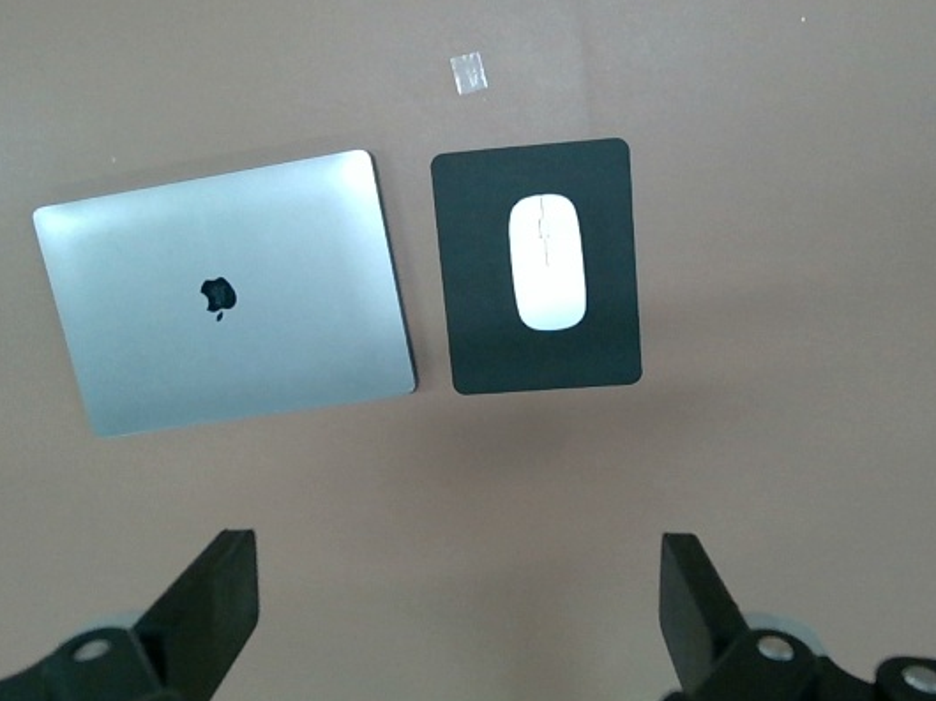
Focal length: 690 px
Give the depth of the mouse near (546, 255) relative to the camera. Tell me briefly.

Depth: 56.9 centimetres.

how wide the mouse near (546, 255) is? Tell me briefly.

Approximately 5.9 centimetres.

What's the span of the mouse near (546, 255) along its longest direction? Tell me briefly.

About 11.5 centimetres, I think.

